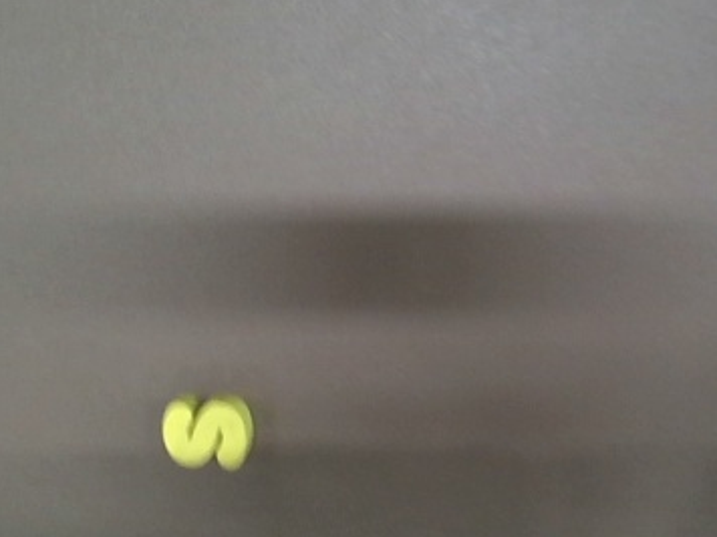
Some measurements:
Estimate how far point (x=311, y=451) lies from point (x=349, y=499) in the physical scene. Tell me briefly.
Measured point to point, point (x=349, y=499) and point (x=311, y=451) are 0.8 inches apart.
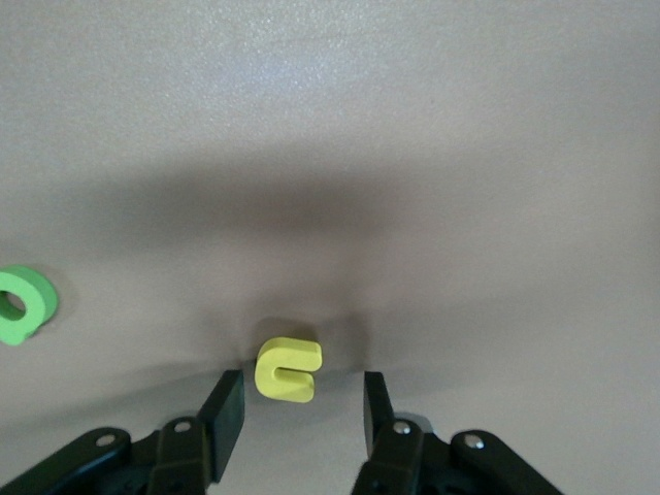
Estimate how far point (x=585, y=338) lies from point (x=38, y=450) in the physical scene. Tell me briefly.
Measured point to point, point (x=38, y=450) and point (x=585, y=338) are 9.0 inches apart.
